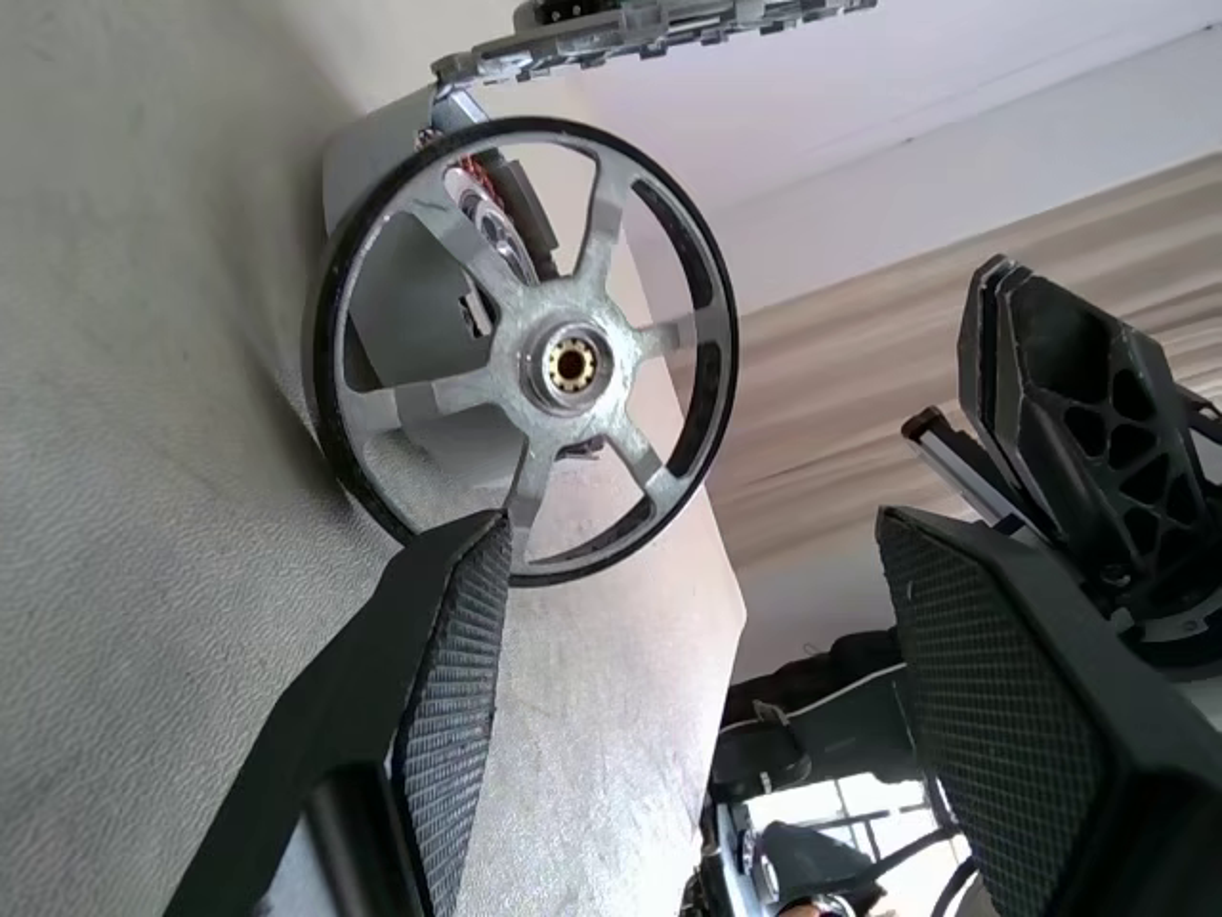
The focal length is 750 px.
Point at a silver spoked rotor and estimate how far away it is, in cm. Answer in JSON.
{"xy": [562, 354], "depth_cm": 13.6}
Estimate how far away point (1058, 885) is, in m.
0.064
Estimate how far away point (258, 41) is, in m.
0.157
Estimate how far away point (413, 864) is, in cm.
6.3
